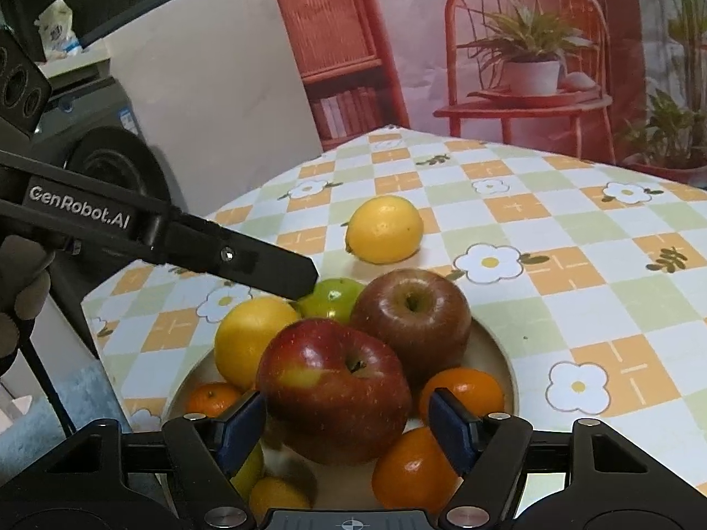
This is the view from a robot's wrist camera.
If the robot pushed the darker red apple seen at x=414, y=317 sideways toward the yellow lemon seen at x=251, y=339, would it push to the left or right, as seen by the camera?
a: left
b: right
a
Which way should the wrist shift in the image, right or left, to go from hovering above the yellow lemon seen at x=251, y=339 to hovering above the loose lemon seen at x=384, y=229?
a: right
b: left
a
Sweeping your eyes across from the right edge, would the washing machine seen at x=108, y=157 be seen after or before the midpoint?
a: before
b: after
b
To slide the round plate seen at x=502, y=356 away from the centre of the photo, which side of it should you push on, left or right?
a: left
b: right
a
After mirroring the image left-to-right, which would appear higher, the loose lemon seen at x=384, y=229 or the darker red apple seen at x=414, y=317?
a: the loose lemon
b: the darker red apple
a
